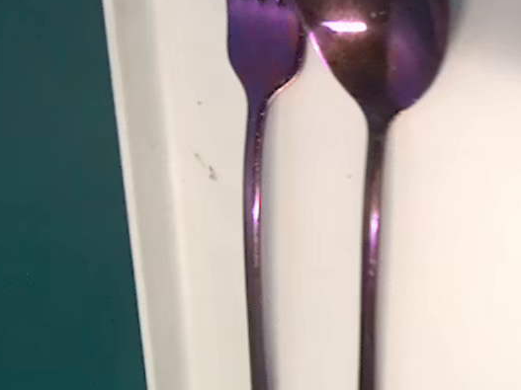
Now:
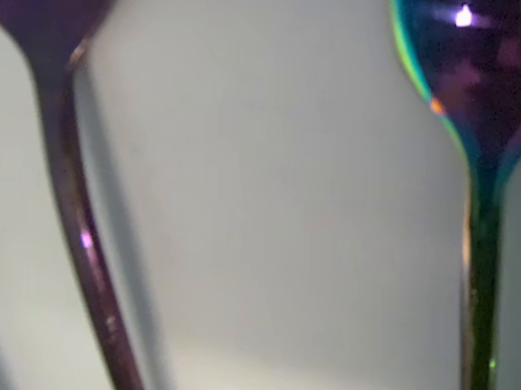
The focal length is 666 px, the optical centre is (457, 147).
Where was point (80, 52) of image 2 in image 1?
[395, 117]
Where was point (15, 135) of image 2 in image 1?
[336, 155]
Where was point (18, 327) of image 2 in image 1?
[293, 269]
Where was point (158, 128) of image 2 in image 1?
[424, 162]
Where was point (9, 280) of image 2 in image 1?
[298, 239]
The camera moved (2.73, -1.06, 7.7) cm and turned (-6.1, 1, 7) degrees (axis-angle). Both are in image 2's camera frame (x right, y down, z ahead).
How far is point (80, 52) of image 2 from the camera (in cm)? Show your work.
Same point in image 1: (395, 117)
Lens distortion: small, but non-square pixels can throw off triangulation
Depth by eye ≈ 8.2 cm
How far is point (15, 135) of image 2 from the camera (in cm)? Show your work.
Same point in image 1: (336, 155)
Lens distortion: small
Corrected for the turn = (336, 155) rotated by (6.1, -1, -7) degrees = (321, 100)
Shift in x = 321 - 15 = 306 px
Pixels from centre = 321 - 457 = -136 px
Depth = (focal length · move right - pixels from centre · move ahead) / shift = (666 · 2.73 - (-136) · 7.7) / 306 = (1818.18 - (-1047.2)) / 306 = 2865.38 / 306 = 9.4 cm
